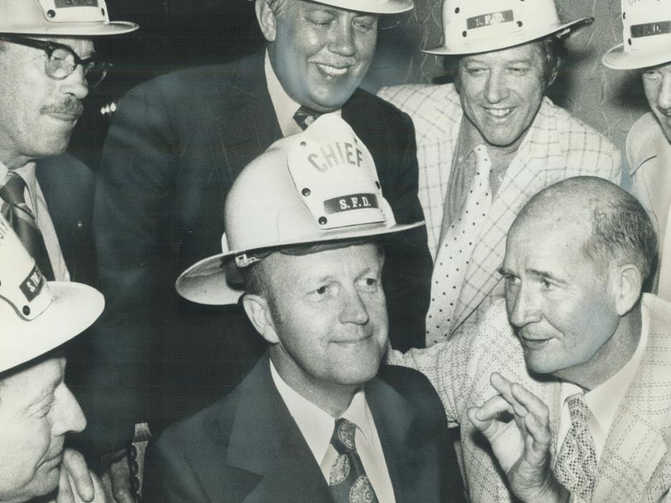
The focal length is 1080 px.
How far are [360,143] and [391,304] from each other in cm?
44

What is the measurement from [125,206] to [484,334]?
990 millimetres

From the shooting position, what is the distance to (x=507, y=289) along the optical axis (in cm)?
274

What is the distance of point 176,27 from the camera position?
2.75 metres

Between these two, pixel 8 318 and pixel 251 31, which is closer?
pixel 8 318

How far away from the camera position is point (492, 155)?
290cm

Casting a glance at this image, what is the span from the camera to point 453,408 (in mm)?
2873

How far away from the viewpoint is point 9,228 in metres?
2.35

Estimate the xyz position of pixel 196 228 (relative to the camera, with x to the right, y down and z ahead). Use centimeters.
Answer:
(-35, -6, 273)

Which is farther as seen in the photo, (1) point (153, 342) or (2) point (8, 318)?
(1) point (153, 342)

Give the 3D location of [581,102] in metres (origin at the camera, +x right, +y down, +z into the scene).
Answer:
(0.65, -0.40, 2.87)

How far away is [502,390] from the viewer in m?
2.53

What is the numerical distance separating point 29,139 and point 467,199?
1.15 meters

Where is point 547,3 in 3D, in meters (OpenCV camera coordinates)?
(0.54, -0.63, 2.77)

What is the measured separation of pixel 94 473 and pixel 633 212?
4.89ft

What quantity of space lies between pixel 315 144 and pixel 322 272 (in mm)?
309

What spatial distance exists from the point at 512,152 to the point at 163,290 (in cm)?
99

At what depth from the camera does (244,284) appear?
2.64 m

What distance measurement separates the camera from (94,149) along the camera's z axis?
268cm

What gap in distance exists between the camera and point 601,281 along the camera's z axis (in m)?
2.64

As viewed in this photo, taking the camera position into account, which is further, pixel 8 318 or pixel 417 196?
pixel 417 196
